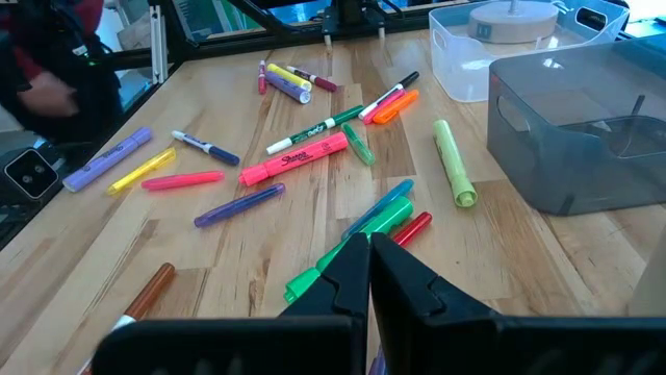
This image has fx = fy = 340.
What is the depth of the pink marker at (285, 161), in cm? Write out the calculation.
True size ≈ 12.1 cm
Edge pixels: (239, 180), (345, 138)
Size in pixels = sqrt((345 - 239)^2 + (180 - 138)^2) = 114 px
Depth = focal length * true size / size in pixels = 340 * 12.1 / 114 = 36.1 cm
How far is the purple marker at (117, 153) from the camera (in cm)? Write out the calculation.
True size ≈ 11.7 cm
Edge pixels: (67, 188), (150, 131)
Size in pixels = sqrt((150 - 67)^2 + (188 - 131)^2) = 101 px
Depth = focal length * true size / size in pixels = 340 * 11.7 / 101 = 39.4 cm
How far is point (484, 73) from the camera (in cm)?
38.8
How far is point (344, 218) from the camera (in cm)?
29.6
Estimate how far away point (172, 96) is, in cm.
56.9
